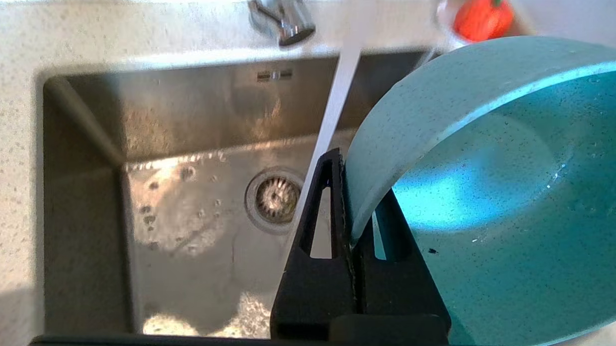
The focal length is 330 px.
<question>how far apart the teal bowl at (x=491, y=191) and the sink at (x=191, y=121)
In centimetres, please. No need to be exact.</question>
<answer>39 cm</answer>
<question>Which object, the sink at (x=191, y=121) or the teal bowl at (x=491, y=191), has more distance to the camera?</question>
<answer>the sink</answer>
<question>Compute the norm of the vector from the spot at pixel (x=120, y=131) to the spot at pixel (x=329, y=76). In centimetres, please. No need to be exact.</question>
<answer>29 cm</answer>
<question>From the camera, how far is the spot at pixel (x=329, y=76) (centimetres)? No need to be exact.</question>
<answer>45 cm</answer>
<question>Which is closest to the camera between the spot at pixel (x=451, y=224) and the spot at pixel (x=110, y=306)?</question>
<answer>the spot at pixel (x=451, y=224)</answer>
